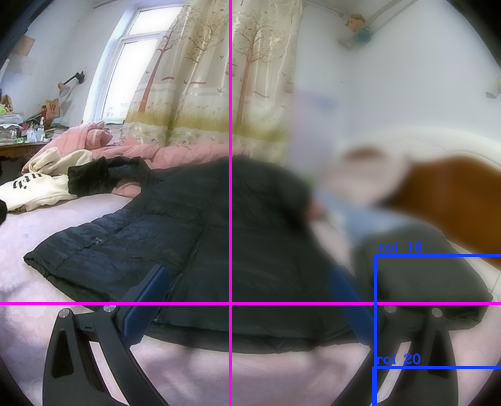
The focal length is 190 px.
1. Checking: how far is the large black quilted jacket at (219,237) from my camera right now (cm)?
Roughly 35.7 cm from the viewpoint.
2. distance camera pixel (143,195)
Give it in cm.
Maybe 49.0 cm.
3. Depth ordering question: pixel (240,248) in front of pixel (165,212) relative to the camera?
Yes.
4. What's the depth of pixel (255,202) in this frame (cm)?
That's 49.2 cm.
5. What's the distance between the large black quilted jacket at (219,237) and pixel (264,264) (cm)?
11.0 cm or so.
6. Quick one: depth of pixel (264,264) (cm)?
The depth is 28.9 cm.
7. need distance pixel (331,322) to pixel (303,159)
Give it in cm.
I'd say 133.1 cm.
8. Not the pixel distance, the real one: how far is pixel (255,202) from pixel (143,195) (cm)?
~32.0 cm
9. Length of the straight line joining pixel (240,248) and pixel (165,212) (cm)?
That's roughly 22.4 cm.
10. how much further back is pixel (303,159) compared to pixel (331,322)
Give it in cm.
Approximately 119.1 cm.
